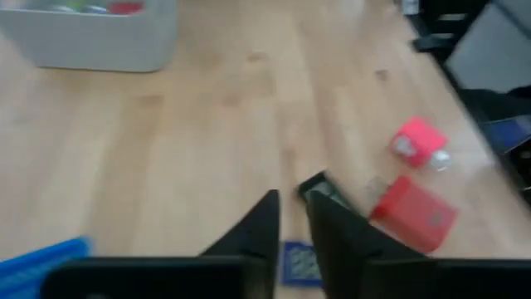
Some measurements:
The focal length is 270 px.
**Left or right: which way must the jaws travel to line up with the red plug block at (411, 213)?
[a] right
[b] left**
a

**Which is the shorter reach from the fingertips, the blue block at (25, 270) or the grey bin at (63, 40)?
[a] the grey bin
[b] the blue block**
b

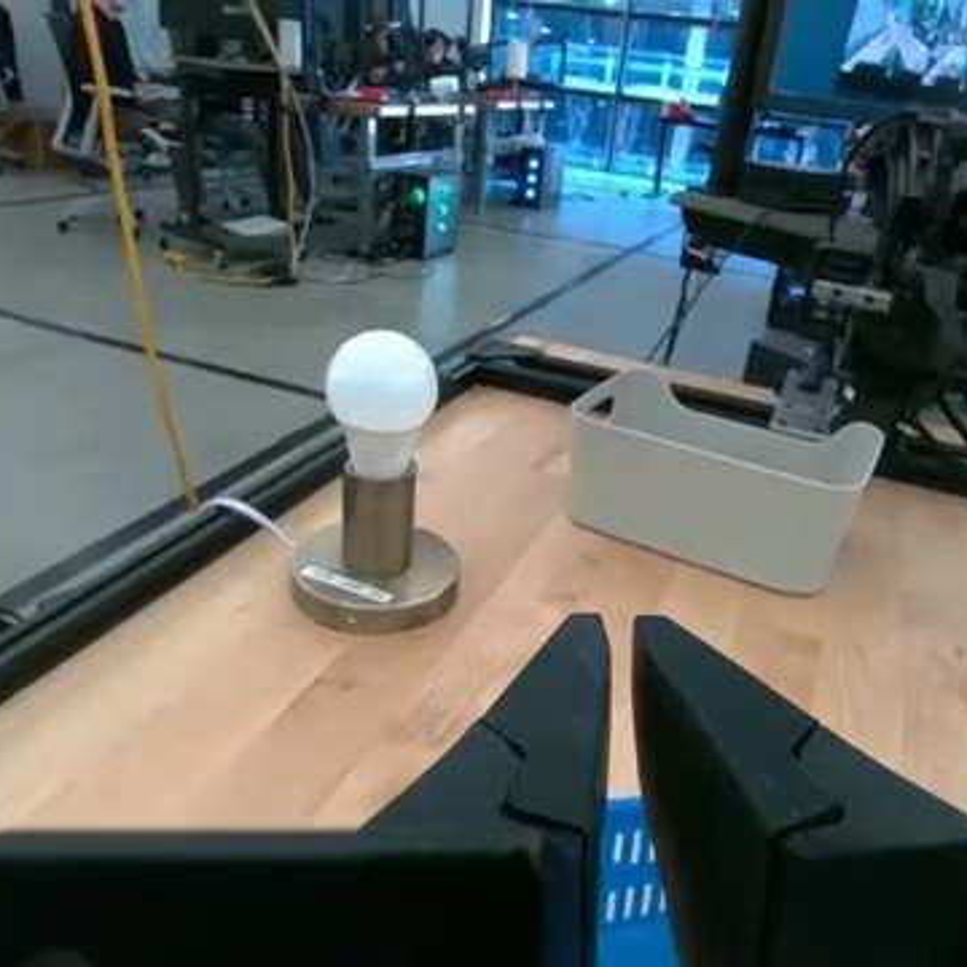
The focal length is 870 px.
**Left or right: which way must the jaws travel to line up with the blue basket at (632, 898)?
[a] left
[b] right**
b

